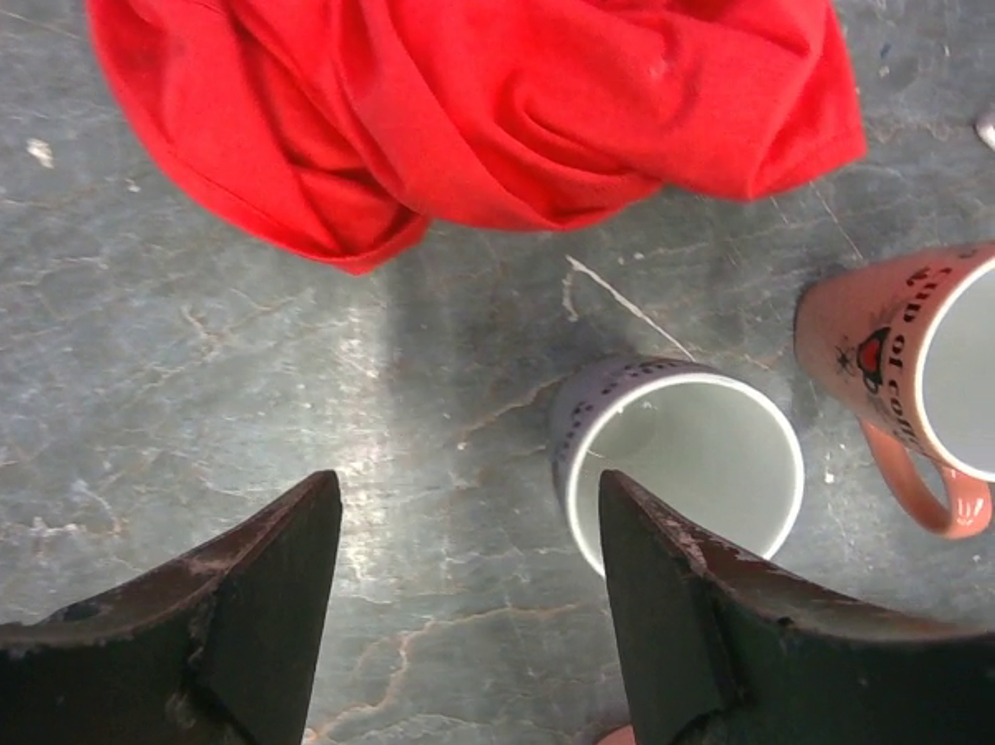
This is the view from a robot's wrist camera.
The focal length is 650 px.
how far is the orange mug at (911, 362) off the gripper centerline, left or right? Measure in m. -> 0.124 m to the right
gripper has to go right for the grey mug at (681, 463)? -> yep
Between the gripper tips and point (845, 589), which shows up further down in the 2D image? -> point (845, 589)
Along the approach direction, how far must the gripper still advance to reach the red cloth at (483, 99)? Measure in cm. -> 11.8 cm
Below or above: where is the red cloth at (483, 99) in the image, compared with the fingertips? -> above
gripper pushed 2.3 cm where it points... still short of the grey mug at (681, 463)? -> yep
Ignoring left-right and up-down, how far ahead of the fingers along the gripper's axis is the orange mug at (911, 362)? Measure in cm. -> 4.0 cm
